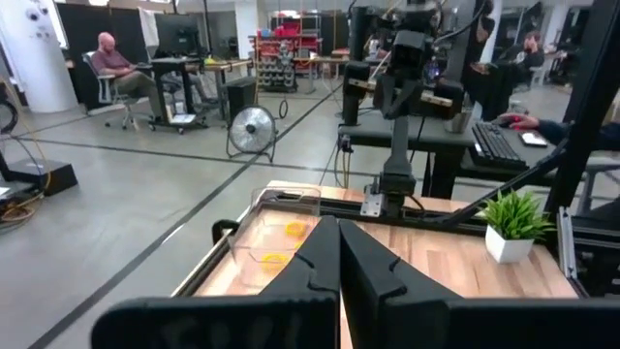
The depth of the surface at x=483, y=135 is 1.0 meters.
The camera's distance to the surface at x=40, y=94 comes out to 4.1 meters.
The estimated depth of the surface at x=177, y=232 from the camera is 2.0 meters.
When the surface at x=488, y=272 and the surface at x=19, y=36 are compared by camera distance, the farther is the surface at x=19, y=36.
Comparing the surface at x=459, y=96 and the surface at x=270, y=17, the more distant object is the surface at x=270, y=17.
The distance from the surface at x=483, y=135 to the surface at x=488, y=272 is 0.5 meters.
